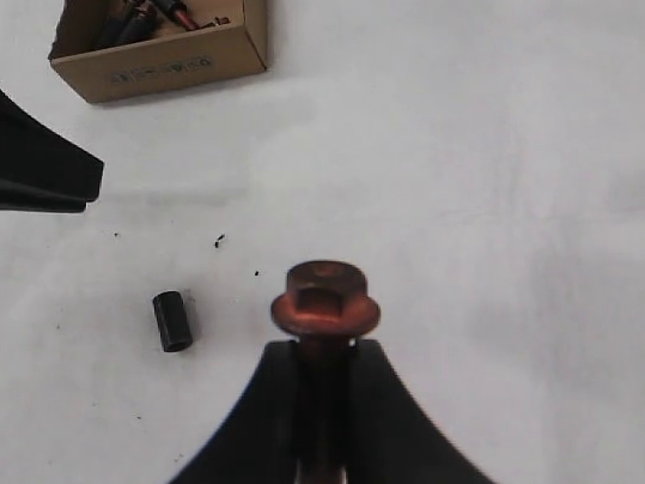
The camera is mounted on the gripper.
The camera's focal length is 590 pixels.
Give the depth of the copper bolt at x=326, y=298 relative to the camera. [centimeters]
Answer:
10.2
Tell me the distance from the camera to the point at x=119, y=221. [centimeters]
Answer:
40.7
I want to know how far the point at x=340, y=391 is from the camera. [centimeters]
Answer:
10.3
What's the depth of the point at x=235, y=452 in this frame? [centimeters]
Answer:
7.8
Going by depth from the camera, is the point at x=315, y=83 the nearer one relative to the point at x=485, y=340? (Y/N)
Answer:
N.
